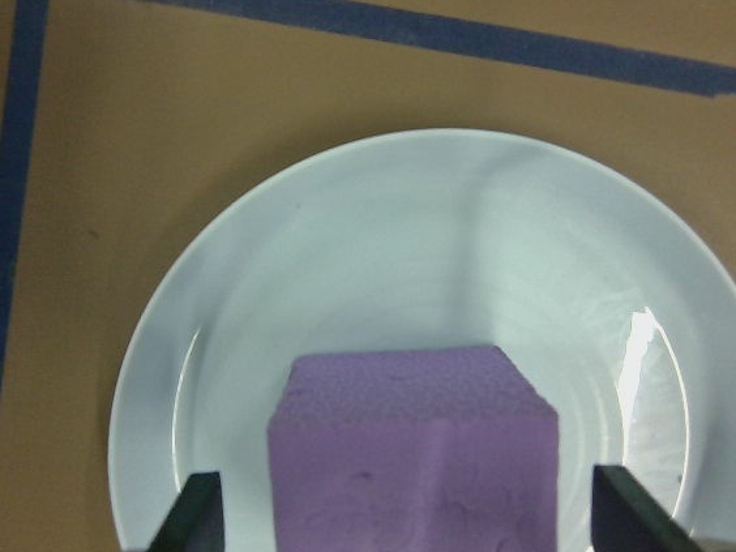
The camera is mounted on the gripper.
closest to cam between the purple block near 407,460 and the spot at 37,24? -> the purple block near 407,460
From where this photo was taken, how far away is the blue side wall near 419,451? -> I don't see the blue side wall anywhere in the frame.
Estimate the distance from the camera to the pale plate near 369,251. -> 19.2 cm
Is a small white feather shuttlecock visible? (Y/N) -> N
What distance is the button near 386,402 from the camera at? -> I don't see a button.
